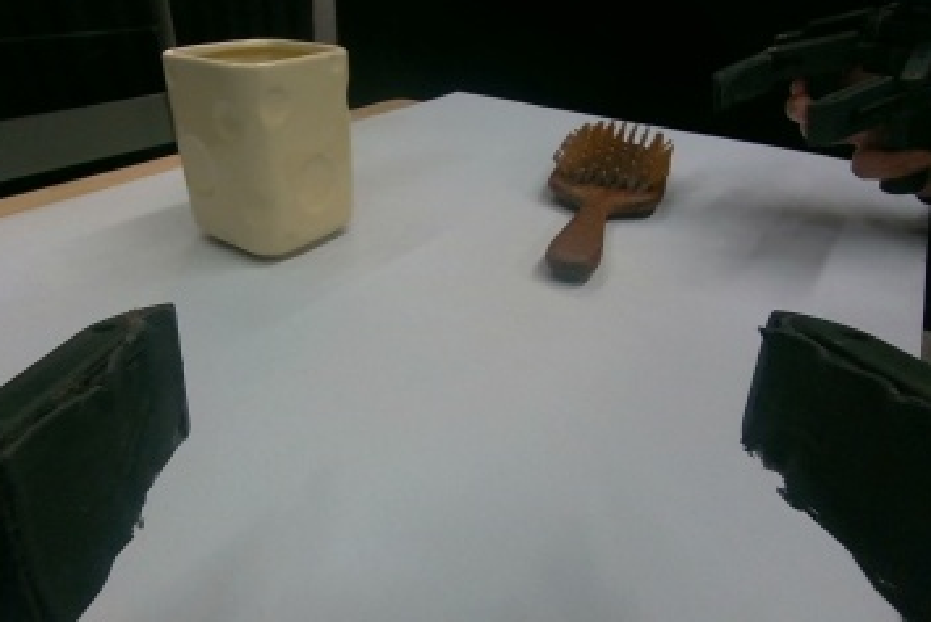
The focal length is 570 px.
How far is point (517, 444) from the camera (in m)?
0.217
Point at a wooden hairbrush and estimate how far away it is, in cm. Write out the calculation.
Position in the image: (609, 171)
Opposite edges: (554, 193), (651, 214)
Span in pixels = √((651 - 554)² + (214 - 193)²) = 99 px
True span ≈ 7.0 cm
Depth = focal length · true span / span in pixels = 570 · 7.0 / 99 = 40.3 cm
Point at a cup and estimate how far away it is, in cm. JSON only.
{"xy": [258, 106], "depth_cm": 28.7}
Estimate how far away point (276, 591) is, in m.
0.165
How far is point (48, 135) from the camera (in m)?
1.555
